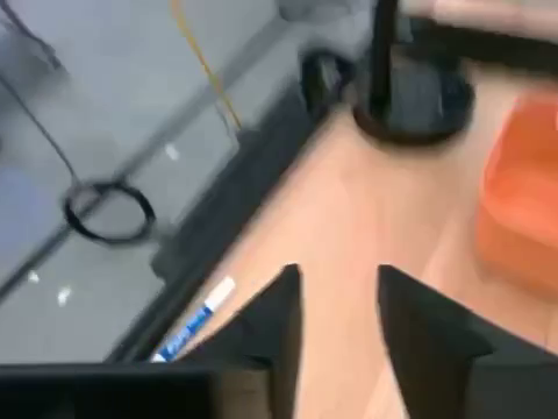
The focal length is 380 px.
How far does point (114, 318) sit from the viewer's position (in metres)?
1.268

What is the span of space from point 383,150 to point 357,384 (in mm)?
216

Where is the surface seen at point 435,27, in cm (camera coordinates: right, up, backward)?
(18.5, 21.5, -43.4)

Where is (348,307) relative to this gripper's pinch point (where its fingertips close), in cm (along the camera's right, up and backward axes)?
(3.6, -5.4, -17.3)

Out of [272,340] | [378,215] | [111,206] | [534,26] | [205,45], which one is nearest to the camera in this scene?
[272,340]

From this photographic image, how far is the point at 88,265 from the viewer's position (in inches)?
55.60

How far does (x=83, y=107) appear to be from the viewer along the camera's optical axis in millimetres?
2038

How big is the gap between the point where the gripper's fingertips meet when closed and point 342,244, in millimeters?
208

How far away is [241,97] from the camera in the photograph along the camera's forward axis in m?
1.867

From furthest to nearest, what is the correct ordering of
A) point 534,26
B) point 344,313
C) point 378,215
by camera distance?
point 534,26 > point 378,215 > point 344,313

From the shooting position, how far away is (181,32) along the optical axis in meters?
2.338

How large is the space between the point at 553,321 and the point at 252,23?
2.355 m

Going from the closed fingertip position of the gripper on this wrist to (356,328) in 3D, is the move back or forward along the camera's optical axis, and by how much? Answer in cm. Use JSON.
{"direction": "forward", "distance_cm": 16.3}

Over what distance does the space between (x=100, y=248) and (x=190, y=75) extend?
1072 millimetres

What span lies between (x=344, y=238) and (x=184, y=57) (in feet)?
6.985

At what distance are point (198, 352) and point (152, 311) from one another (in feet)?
0.824

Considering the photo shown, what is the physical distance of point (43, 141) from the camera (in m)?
1.906

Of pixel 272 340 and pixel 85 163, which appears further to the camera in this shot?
pixel 85 163

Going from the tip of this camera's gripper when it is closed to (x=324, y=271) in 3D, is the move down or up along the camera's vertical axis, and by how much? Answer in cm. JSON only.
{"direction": "down", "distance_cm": 3.0}

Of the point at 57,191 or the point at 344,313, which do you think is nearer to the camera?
the point at 344,313

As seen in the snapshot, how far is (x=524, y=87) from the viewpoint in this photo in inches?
14.95

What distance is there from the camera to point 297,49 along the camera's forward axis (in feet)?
6.631

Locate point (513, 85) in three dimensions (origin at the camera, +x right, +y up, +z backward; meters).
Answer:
(0.249, 0.132, -0.385)

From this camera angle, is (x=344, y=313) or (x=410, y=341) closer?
(x=410, y=341)

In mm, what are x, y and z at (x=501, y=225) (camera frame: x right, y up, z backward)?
(148, -10, -240)

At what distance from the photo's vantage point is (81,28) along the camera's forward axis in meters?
2.591

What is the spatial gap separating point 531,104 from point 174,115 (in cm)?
177.5
